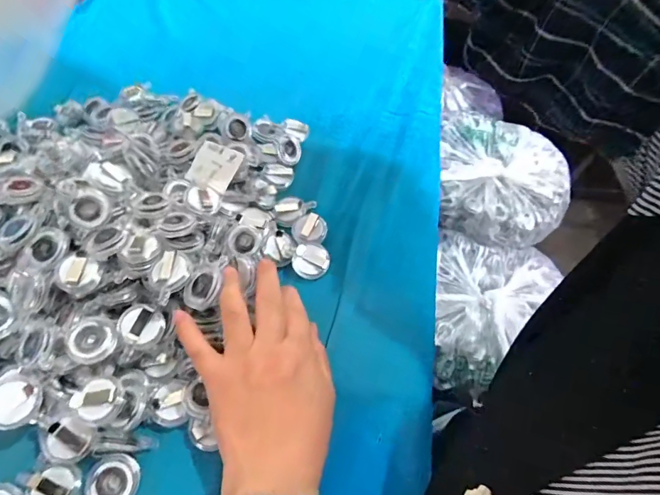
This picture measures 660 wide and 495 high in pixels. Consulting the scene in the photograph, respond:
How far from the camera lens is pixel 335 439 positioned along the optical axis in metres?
0.29

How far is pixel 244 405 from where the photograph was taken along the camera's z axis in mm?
246

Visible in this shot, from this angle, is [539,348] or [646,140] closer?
[646,140]

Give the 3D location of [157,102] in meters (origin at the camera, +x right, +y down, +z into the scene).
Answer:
(-0.197, -0.165, 0.441)

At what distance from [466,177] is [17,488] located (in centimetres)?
64.4

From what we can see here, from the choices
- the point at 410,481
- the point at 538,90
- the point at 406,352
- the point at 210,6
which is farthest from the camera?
the point at 210,6

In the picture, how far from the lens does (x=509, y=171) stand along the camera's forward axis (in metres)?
0.70

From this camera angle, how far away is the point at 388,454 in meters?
0.29

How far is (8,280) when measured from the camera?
0.968 ft

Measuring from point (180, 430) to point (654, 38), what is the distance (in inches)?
13.83

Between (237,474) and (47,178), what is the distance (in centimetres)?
28.2

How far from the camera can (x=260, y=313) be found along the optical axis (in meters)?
0.27

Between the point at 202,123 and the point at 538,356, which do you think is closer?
the point at 538,356

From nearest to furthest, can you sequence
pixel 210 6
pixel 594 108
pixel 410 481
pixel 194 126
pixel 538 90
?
pixel 594 108 < pixel 538 90 < pixel 410 481 < pixel 194 126 < pixel 210 6

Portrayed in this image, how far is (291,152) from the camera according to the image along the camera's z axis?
411 millimetres

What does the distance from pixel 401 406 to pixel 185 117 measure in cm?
34.4

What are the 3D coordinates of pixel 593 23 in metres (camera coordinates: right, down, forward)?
(0.122, -0.104, 0.188)

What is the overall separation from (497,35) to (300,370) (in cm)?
23.4

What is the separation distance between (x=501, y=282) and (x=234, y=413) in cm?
51.5

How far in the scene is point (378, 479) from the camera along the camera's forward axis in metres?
0.28

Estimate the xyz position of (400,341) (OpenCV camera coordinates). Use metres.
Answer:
(0.056, 0.076, 0.334)

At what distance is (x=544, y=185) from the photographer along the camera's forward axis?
0.70 meters
